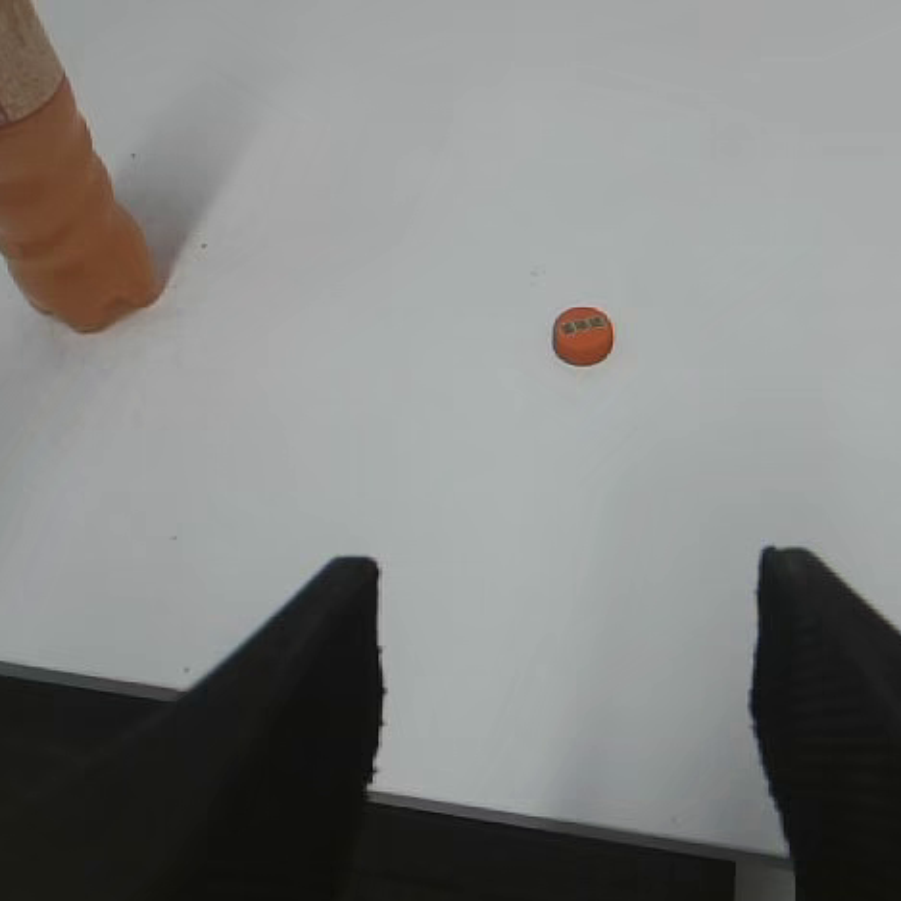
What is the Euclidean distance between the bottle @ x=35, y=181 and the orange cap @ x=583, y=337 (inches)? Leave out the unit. 9.3
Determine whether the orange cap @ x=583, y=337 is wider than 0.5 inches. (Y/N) Y
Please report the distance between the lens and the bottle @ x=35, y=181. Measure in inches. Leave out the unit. 15.3
